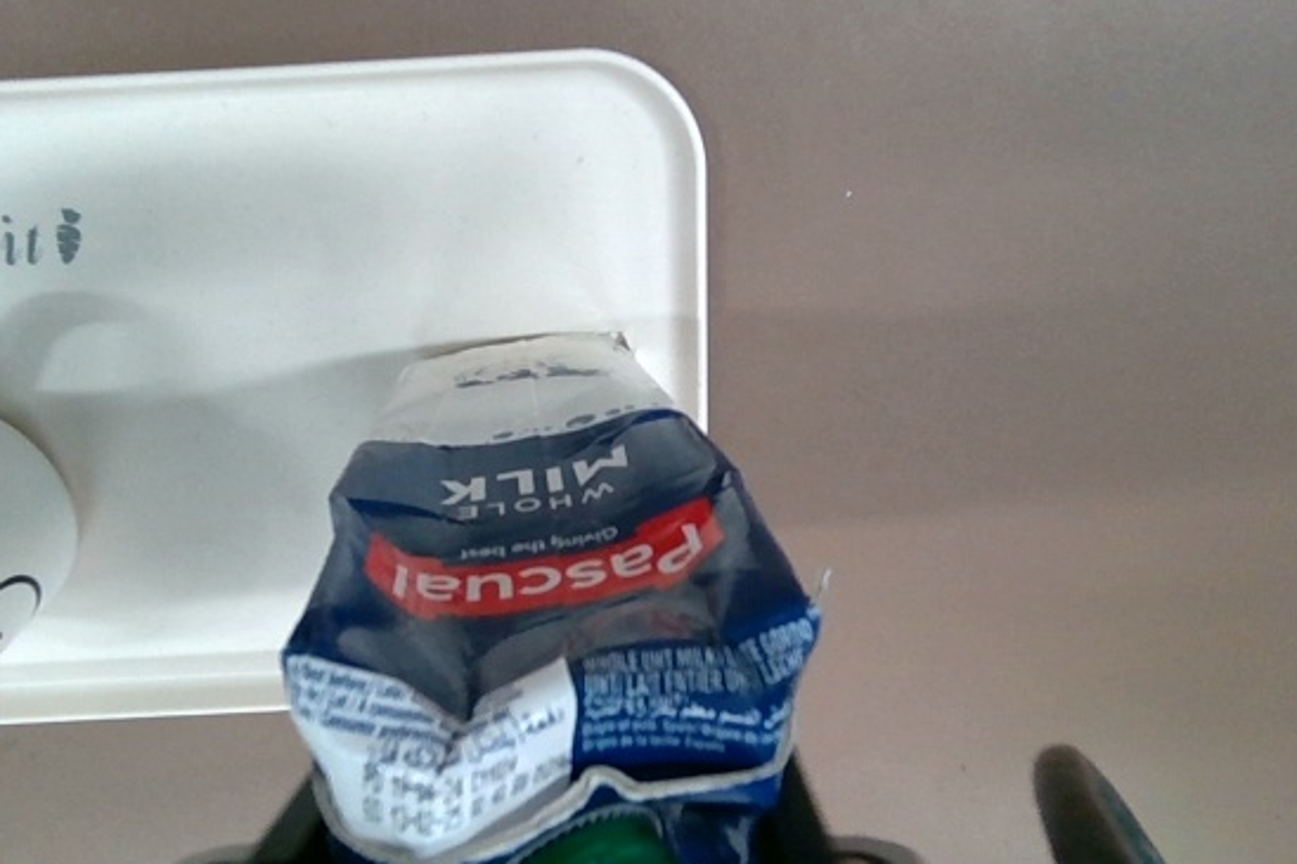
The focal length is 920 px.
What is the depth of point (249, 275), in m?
0.278
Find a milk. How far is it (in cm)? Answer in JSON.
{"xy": [552, 654], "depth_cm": 12.2}
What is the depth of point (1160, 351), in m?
0.308
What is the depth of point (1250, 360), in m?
0.310
